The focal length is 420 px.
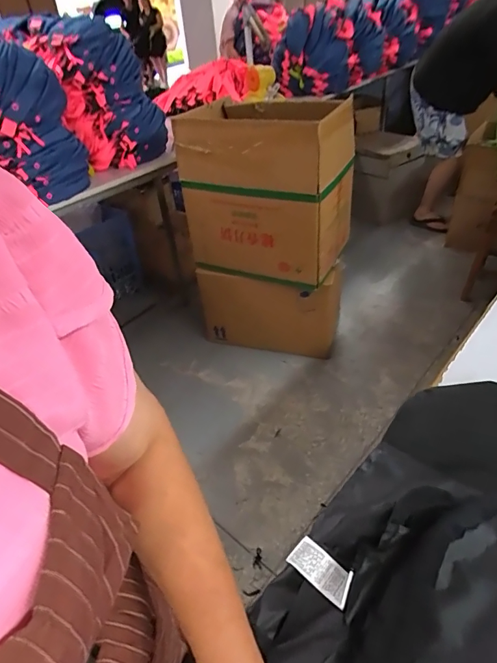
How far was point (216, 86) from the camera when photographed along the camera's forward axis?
2548 millimetres

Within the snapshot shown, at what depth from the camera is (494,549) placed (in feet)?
1.17

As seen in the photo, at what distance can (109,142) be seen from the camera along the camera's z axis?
1.70 metres

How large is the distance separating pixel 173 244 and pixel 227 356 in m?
0.67

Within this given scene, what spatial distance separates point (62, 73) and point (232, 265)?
94.0cm

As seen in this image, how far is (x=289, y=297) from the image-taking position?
1699 millimetres

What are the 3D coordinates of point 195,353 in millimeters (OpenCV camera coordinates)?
(-248, 103, 1966)

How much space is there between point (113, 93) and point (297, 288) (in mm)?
1054

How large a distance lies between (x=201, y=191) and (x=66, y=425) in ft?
5.00

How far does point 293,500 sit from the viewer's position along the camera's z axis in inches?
53.35

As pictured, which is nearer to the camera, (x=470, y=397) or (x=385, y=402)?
(x=470, y=397)

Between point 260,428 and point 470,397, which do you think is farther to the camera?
point 260,428

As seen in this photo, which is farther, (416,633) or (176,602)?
(416,633)

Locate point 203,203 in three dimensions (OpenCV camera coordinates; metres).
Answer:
(-0.177, -0.497, 1.643)

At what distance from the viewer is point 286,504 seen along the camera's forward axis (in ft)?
4.42

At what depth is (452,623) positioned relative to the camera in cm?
34.3

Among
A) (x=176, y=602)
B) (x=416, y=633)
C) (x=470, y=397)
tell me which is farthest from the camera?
(x=470, y=397)

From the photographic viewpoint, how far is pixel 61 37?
59.59 inches

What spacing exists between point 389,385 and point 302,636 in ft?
4.84

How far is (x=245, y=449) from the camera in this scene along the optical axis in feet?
4.98

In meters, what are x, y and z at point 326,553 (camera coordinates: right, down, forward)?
(0.079, 0.225, 0.428)

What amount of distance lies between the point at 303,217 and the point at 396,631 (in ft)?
4.04

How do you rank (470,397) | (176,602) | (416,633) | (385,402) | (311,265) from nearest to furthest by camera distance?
(176,602) < (416,633) < (470,397) < (311,265) < (385,402)
